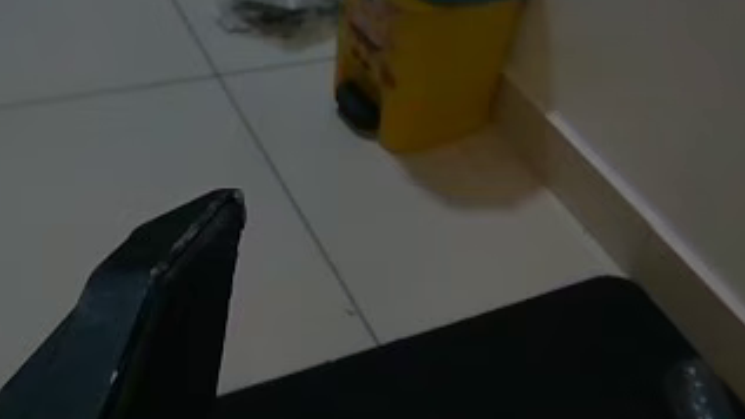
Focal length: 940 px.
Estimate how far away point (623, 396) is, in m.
0.867
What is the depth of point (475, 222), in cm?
103.6
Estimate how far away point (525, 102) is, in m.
1.125
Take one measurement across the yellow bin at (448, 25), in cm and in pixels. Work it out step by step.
Actual size ≈ 21.4 cm
Endpoints: (338, 22), (519, 27)
Size in the image = √((519 − 338)² + (27 − 22)²) = 181 px
